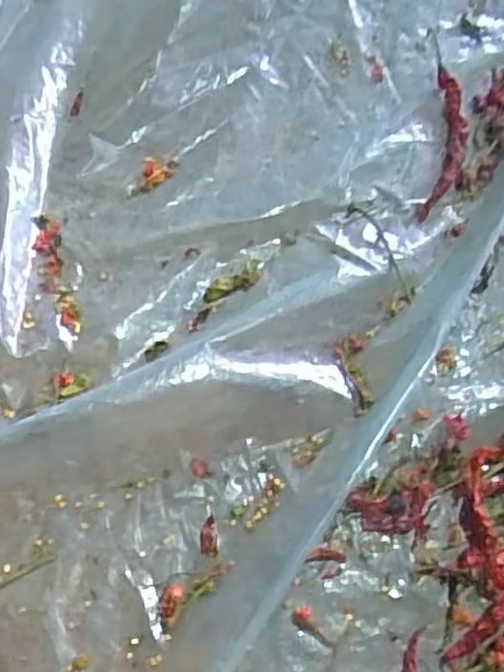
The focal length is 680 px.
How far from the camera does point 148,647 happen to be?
0.386 m

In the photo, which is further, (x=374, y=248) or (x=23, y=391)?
(x=374, y=248)

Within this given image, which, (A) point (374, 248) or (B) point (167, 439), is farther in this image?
(A) point (374, 248)

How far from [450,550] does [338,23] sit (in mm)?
435

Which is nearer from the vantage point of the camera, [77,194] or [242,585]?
[242,585]

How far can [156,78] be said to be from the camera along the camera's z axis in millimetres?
547

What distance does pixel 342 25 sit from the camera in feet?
2.013

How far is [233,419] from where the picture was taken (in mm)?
443

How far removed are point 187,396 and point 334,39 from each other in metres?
0.345

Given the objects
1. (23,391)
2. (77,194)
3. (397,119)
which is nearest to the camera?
(23,391)

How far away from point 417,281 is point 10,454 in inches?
12.05

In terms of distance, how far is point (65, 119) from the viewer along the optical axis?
1.754ft

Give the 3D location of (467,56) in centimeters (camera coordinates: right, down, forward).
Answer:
(17.1, -22.2, 60.6)

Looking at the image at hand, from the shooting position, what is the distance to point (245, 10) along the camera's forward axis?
0.581 meters

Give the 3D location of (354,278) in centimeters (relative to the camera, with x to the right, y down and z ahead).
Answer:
(7.0, -3.9, 49.3)

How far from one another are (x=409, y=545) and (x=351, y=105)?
34.1cm

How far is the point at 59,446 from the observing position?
1.351 feet

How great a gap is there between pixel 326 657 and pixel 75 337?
0.261 m

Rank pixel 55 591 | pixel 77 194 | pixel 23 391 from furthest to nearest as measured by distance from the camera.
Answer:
pixel 77 194
pixel 23 391
pixel 55 591

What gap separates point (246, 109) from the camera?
557 mm

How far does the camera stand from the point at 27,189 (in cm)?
48.6

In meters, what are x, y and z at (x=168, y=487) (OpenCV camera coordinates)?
(-0.053, 0.097, 0.430)

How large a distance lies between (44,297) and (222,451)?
16.2 cm
